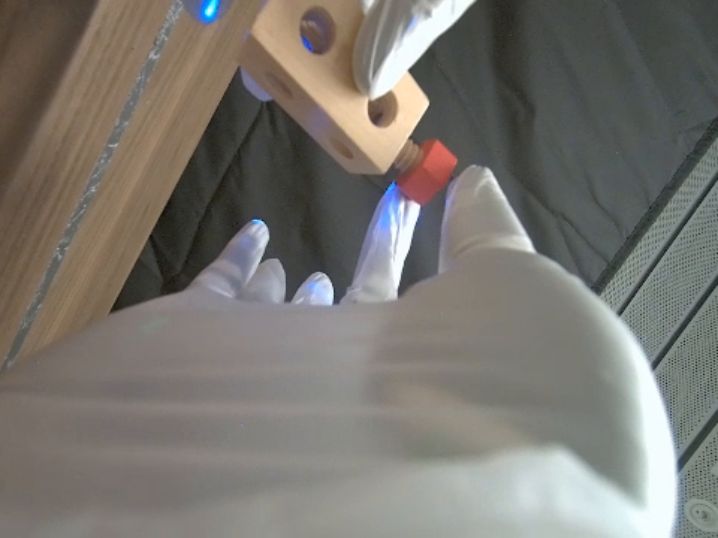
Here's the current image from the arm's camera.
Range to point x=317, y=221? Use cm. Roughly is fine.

55 centimeters

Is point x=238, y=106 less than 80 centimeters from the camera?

yes

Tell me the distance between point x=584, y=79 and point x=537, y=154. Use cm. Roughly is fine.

14 centimeters

